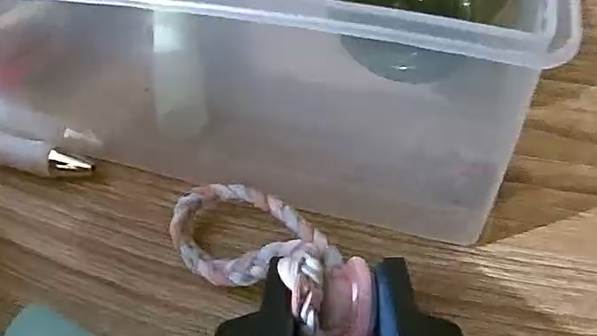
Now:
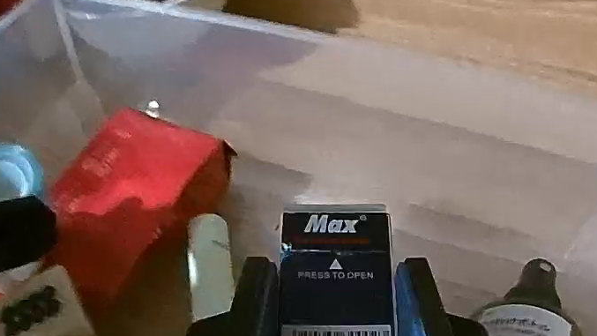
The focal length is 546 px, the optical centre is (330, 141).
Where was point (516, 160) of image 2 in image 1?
out of view
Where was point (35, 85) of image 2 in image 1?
out of view
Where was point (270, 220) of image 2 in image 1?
out of view
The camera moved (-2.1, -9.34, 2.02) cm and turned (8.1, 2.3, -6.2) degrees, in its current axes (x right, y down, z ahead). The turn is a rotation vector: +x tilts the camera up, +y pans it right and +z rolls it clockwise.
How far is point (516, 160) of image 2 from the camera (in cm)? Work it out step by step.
In image 1: out of view, so can't triangulate
Depth ≈ 19.0 cm
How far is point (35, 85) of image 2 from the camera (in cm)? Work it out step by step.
In image 1: out of view, so can't triangulate
Depth ≈ 22.3 cm
